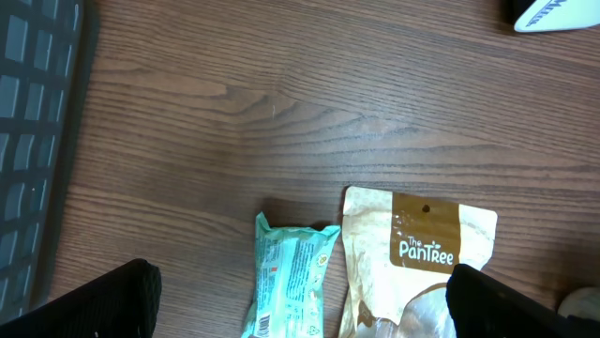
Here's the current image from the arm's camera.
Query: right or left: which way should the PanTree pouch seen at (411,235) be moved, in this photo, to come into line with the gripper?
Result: left
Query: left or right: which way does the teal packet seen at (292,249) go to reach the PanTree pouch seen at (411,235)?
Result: right
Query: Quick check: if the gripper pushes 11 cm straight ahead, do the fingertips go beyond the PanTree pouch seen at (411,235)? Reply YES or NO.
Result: NO
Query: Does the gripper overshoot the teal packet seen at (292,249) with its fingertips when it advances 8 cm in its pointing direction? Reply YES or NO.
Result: NO
